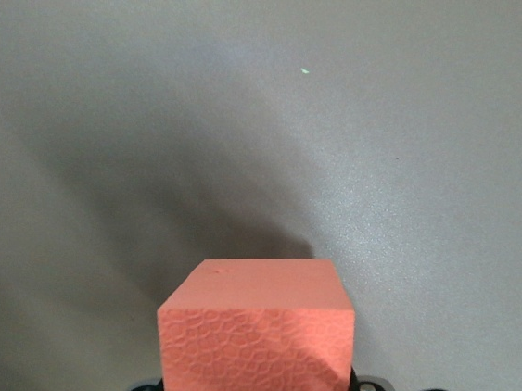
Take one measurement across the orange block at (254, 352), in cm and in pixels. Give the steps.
Actual span ≈ 5.6 cm
Endpoints: (161, 352), (351, 352)
Apparent span = 351 − 161 = 190 px
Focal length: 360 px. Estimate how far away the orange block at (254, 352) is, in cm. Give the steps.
Distance = focal length × actual span ÷ apparent span = 360 × 5.6 ÷ 190 = 10.6 cm
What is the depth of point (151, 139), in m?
0.178
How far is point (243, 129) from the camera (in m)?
0.179
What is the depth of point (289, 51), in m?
0.176
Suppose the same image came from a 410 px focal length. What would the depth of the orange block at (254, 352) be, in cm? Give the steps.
Distance = focal length × actual span ÷ apparent span = 410 × 5.6 ÷ 190 = 12.1 cm
